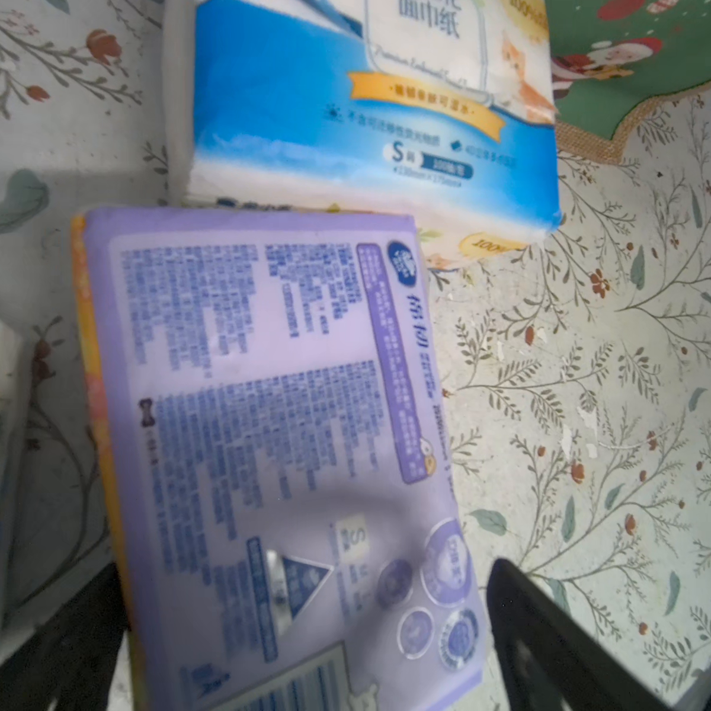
**After going 2 inches forward, am I still short of the lavender pack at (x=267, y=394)? Return a boolean.**
false

**The gripper should point straight at the lavender pack. How far must it move in each in-plane direction?**
I'd say 0.4 inches to the left and 1.5 inches up.

